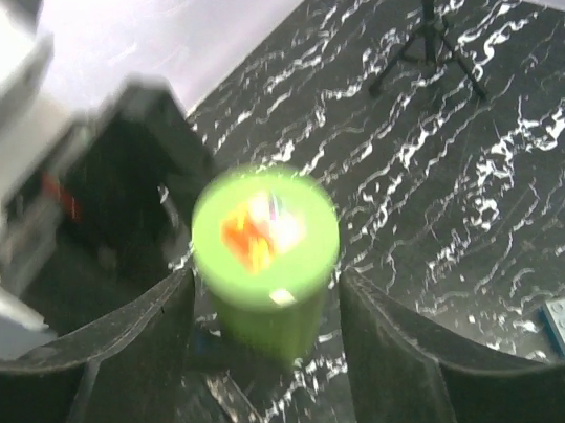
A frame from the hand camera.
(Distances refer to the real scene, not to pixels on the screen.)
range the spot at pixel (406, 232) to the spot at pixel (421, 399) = 49 cm.
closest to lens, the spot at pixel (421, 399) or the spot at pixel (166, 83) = The spot at pixel (421, 399).
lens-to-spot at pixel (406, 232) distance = 54 cm.
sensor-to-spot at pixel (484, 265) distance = 49 cm.
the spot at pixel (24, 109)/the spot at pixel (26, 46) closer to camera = The spot at pixel (26, 46).
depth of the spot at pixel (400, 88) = 65 cm.
